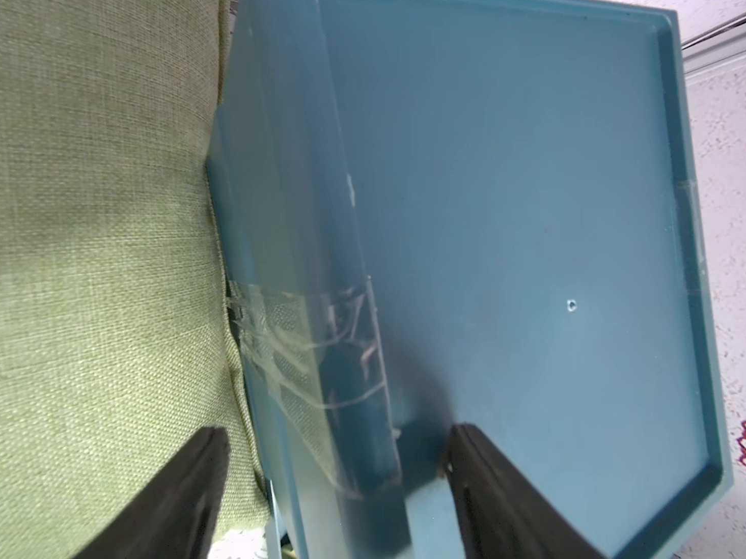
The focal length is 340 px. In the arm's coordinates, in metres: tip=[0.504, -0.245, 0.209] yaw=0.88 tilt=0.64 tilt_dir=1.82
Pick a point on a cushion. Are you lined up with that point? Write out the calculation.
Cushion: at (37, 212)
Spot straight below the gripper: (345, 443)
Offset right in the picture: about -0.096 m
Offset up in the picture: about 0.067 m
Picture right, in the arm's axes = (cos(yaw), sin(yaw)) = (cos(0.88), sin(0.88)) = (0.637, 0.771)
Picture up, in the arm's axes = (-sin(yaw), cos(yaw)) = (-0.771, 0.637)
Move = offset right * picture right + offset up * picture up = -0.096 * (0.637, 0.771) + 0.067 * (-0.771, 0.637) = (-0.113, -0.031) m
Goal = tip + move = (0.504, -0.245) + (-0.113, -0.031) = (0.391, -0.276) m
Length of the move = sqrt((-0.113)^2 + (-0.031)^2) = 0.117 m
Lined up (within 0.02 m)? 0.117 >= 0.02, so no
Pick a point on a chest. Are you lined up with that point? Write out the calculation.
Chest: at (516, 186)
Spot straight below the gripper: (345, 443)
Offset right in the picture: about 0.052 m
Offset up in the picture: about 0.069 m
Picture right, in the arm's axes = (cos(yaw), sin(yaw)) = (cos(0.88), sin(0.88)) = (0.637, 0.771)
Picture up, in the arm's axes = (-sin(yaw), cos(yaw)) = (-0.771, 0.637)
Move = offset right * picture right + offset up * picture up = 0.052 * (0.637, 0.771) + 0.069 * (-0.771, 0.637) = (-0.020, 0.084) m
Goal = tip + move = (0.504, -0.245) + (-0.020, 0.084) = (0.484, -0.161) m
Length of the move = sqrt((-0.020)^2 + 0.084^2) = 0.086 m
Lined up (within 0.02 m)? 0.086 >= 0.02, so no
